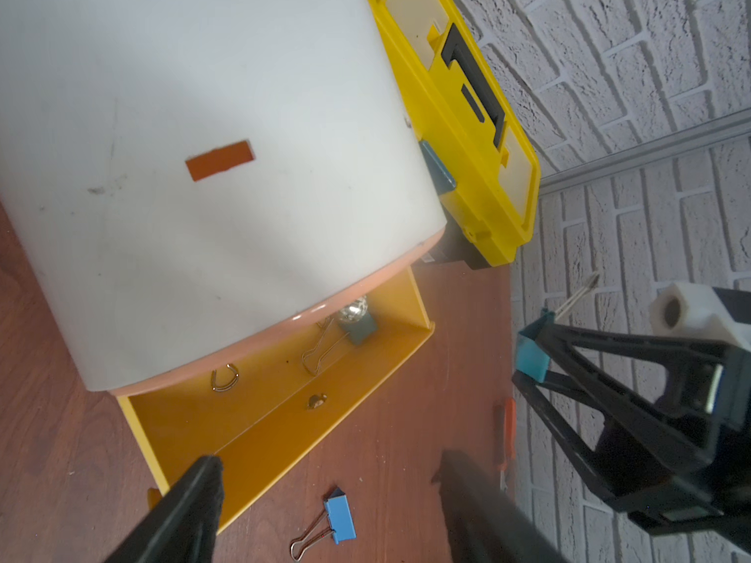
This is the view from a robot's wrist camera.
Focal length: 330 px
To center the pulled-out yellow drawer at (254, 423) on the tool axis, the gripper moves 60 millimetres to the left and 118 millimetres down.
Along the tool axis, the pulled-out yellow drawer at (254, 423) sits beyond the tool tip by 113 millimetres.
